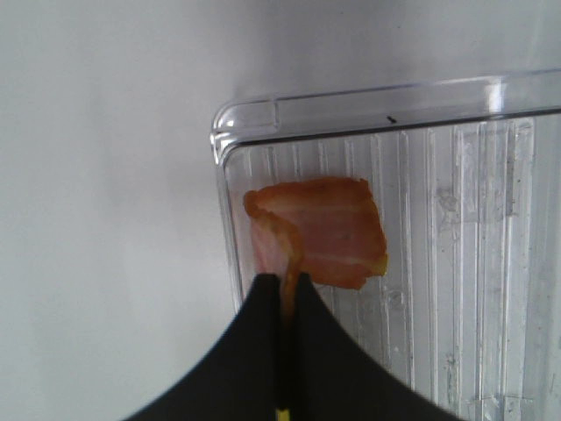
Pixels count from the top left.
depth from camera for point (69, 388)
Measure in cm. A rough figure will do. Around 20 centimeters.
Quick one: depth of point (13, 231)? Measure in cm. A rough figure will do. Around 19 centimeters.
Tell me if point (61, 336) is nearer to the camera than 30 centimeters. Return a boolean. True
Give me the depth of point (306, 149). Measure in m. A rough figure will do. Around 0.18 meters.
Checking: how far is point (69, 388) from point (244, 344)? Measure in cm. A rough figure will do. Around 17 centimeters.
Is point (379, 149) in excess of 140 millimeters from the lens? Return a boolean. True
